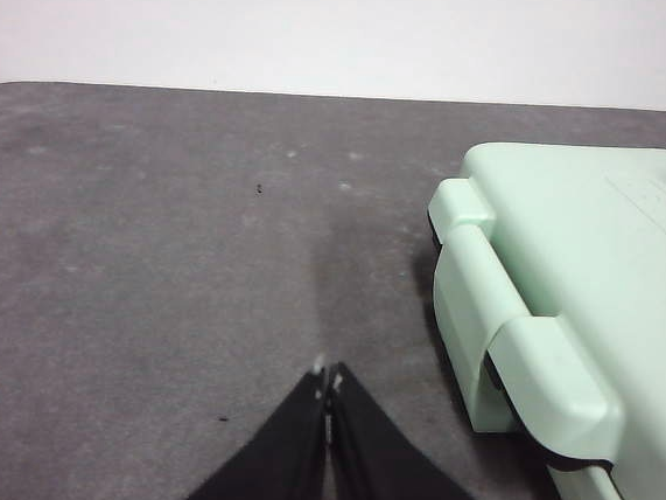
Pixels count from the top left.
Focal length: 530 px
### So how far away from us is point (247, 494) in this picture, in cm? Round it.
Around 7 centimetres.

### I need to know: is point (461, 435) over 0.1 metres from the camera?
yep

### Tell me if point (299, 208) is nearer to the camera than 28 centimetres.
nope

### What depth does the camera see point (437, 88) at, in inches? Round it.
Point (437, 88) sits about 28 inches away.

